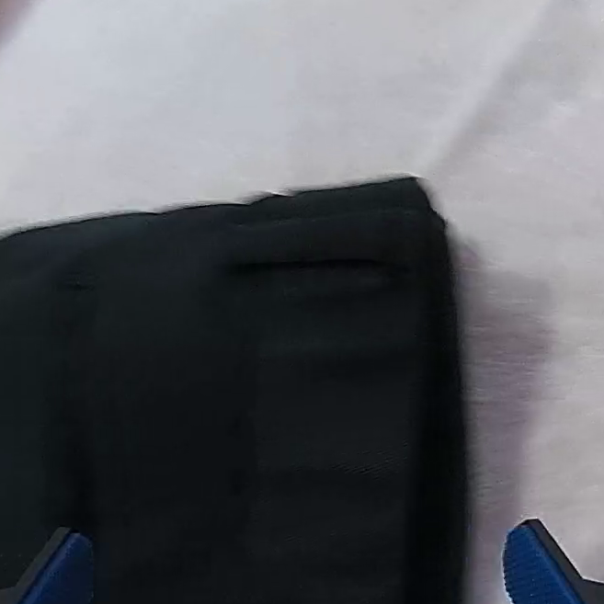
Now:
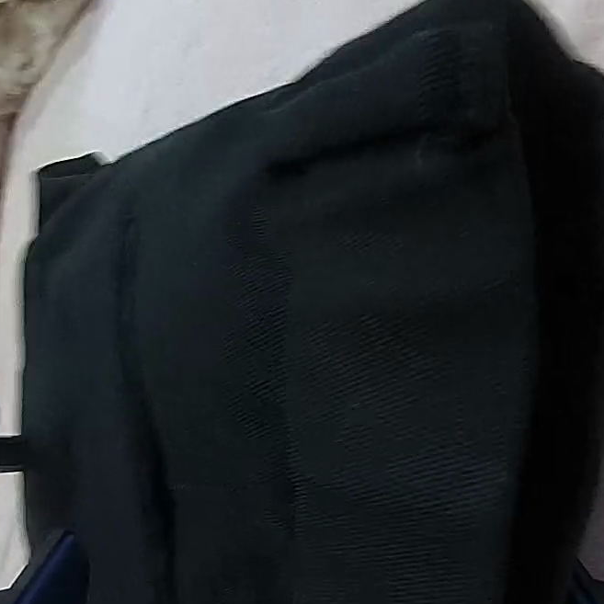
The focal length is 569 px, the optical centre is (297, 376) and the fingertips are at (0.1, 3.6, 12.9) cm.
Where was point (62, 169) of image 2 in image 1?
out of view
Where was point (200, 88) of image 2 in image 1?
[86, 179]
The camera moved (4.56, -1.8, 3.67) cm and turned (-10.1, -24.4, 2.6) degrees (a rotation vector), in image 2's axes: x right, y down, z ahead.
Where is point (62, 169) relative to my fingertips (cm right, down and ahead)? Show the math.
Same point in image 1: out of view, so can't triangulate
Depth by eye ≈ 27.1 cm
Right of the camera ≈ -12.5 cm
Down from the camera ≈ -11.0 cm
From the fingertips = (right, down, depth) - fingertips = (-12.5, -11.0, 27.1) - (0.1, 3.6, 12.9) = (-12.6, -14.6, 14.2) cm
Would closing now pinch that exact spot? no
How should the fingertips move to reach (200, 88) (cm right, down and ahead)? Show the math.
Same point in image 1: (86, 179)
Lens distortion: too large to triangulate
Depth by eye ≈ 24.5 cm
Right of the camera ≈ -4.6 cm
Down from the camera ≈ -13.8 cm
From the fingertips = (right, down, depth) - fingertips = (-4.6, -13.8, 24.5) - (0.1, 3.6, 12.9) = (-4.7, -17.4, 11.6) cm
Would closing now pinch that exact spot? no
